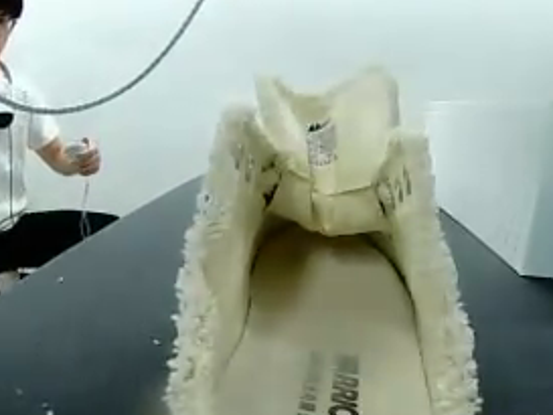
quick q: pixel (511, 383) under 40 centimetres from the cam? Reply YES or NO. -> YES
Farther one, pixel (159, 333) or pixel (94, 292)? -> Pixel (94, 292)
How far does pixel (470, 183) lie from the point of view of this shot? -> 42.5 centimetres
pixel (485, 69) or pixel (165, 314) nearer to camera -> Pixel (165, 314)
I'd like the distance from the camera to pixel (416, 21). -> 123.3 centimetres
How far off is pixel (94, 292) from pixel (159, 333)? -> 6.8 centimetres
